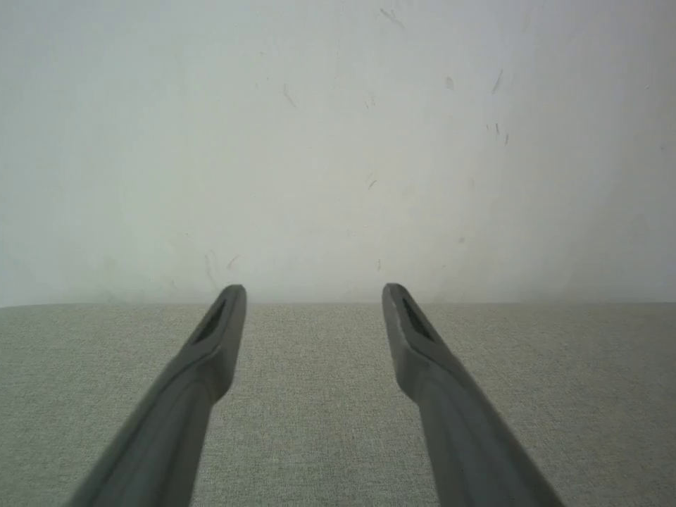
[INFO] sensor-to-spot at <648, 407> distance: 294 mm.
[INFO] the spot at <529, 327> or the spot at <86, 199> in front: The spot at <529, 327>.
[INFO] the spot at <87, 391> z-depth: 275 mm.
